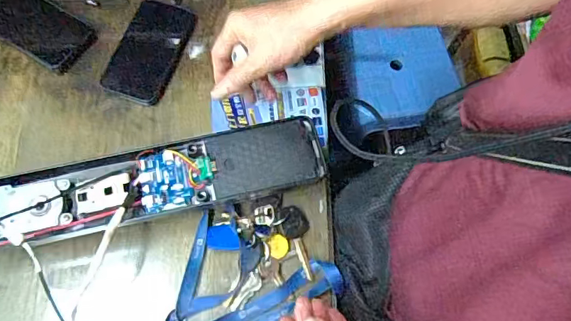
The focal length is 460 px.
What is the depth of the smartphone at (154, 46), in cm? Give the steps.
Opposite edges: (173, 3), (126, 98)
Real span parallel to the image plane ~ 13.4 cm
Apparent span = sqrt((173 - 126)**2 + (98 - 3)**2) = 106 px
Distance from the camera = focal length * real span / apparent span = 460 * 13.4 / 106 = 58.2 cm
